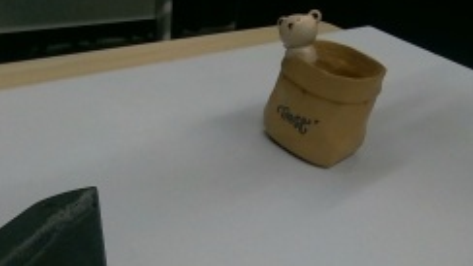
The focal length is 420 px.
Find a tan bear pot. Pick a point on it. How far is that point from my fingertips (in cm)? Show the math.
Where the fingertips would meet: pixel (307, 202), depth ≈ 11.4 cm
Tan bear pot: pixel (322, 103), depth ≈ 30.4 cm
Forward = object depth - fingertip depth = 30.4 - 11.4 = 19.0 cm
Right of the fingertips ≈ 2.7 cm
Down from the fingertips ≈ -5.9 cm
Straight-line distance = √(forward² + right² + down²) = √(19.0² + 2.7² + (-5.9)²) = 20.1 cm
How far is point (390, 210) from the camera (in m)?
0.308
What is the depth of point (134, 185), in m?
0.280
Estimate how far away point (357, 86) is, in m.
0.294
